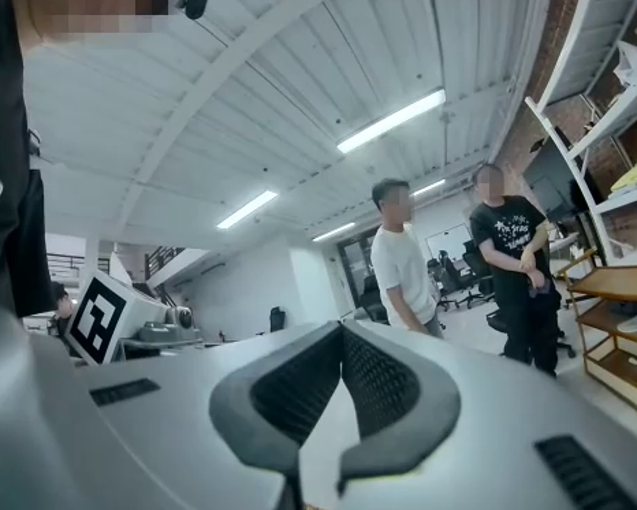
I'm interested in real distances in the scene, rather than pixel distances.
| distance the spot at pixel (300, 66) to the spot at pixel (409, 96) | 1.3 m. |
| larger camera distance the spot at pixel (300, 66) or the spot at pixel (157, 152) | The spot at pixel (157, 152). |
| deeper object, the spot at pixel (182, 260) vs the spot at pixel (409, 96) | The spot at pixel (182, 260). |
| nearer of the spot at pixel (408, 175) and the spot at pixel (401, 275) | The spot at pixel (401, 275). |
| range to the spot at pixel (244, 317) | 4.9 m. |
